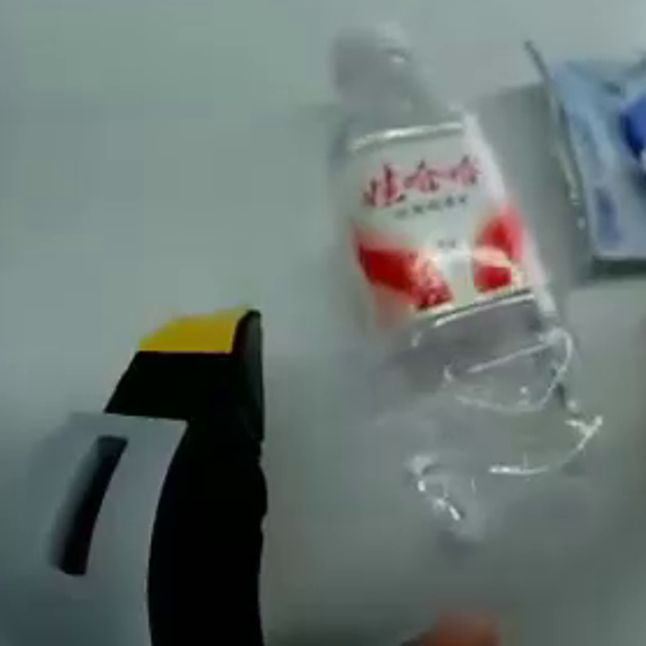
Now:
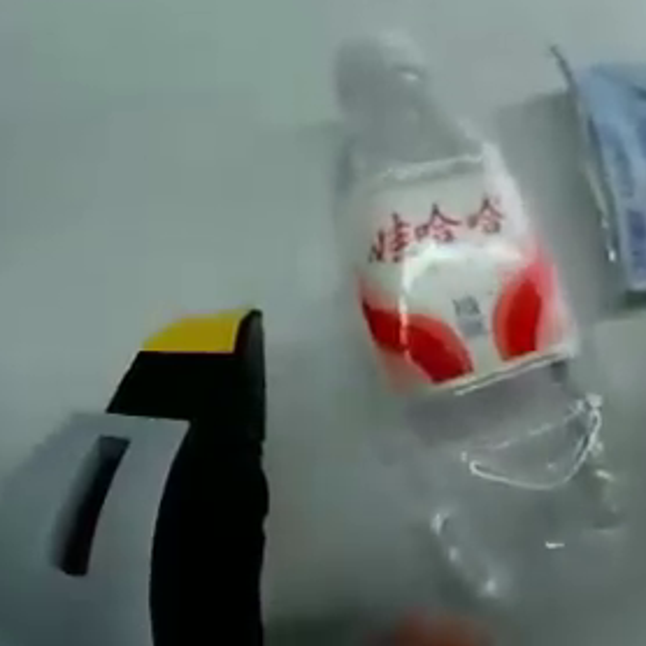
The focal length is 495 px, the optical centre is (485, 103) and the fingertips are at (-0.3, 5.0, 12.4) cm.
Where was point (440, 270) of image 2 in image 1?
[425, 214]
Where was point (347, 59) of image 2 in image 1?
[343, 45]
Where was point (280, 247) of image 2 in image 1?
[274, 230]
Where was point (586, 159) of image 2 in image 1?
[557, 140]
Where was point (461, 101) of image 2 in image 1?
[446, 89]
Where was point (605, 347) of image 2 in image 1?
[577, 313]
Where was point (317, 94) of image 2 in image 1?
[311, 83]
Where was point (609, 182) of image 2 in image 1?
[578, 161]
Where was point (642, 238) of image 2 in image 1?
[609, 214]
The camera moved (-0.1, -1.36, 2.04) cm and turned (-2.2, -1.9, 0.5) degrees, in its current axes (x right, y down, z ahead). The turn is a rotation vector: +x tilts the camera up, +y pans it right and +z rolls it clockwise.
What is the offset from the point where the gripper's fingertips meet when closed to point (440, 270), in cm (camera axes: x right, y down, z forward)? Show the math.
In image 1: (425, 214)
Lens distortion: small
Without the rotation = (425, 214) rotated by (2.2, 1.9, -0.5) degrees = (443, 194)
Parallax in y = 194 − 270 = -76 px
Pixels from centre = 194 − 103 = 91 px
Depth = (focal length × move down − pixels from centre × move ahead) ÷ parallax = (495 × (-1.36) − 91 × 2.04) ÷ (-76) = (-673.2 − 185.64) ÷ (-76) = -858.84 ÷ (-76) = 11.3 cm
Right of the camera ≈ -1.1 cm
Down from the camera ≈ 4.0 cm
Offset = (right, down, depth) − fingertips = (-1.1, 4.0, 11.3) − (-0.3, 5.0, 12.4) = (-0.8, -1.0, -1.1) cm
Is that point where the fingertips would close? maybe
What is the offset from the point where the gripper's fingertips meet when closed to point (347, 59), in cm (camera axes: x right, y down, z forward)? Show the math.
In image 1: (343, 45)
Lens distortion: small
Without the rotation = (343, 45) rotated by (2.2, 1.9, -0.5) degrees = (359, 27)
Parallax in y = 27 − 59 = -32 px
Pixels from centre = 27 − 103 = -76 px
Depth = (focal length × move down − pixels from centre × move ahead) ÷ parallax = (495 × (-1.36) − (-76) × 2.04) ÷ (-32) = (-673.2 − (-155.04)) ÷ (-32) = -518.16 ÷ (-32) = 16.2 cm
Right of the camera ≈ -4.7 cm
Down from the camera ≈ -1.5 cm
Offset = (right, down, depth) − fingertips = (-4.7, -1.5, 16.2) − (-0.3, 5.0, 12.4) = (-4.4, -6.5, 3.8) cm
Is that point where the fingertips would close? no
